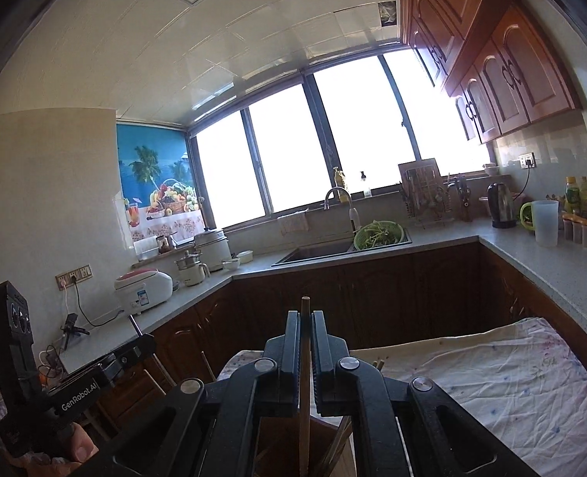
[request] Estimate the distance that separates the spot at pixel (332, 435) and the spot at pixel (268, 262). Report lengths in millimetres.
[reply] 1423 mm
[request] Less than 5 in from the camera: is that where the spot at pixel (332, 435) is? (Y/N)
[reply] N
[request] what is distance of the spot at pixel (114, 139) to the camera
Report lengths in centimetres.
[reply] 129 cm
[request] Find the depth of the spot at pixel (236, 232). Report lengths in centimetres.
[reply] 209 cm
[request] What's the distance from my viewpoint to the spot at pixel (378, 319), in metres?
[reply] 1.17 m
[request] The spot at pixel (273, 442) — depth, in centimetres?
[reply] 18 cm
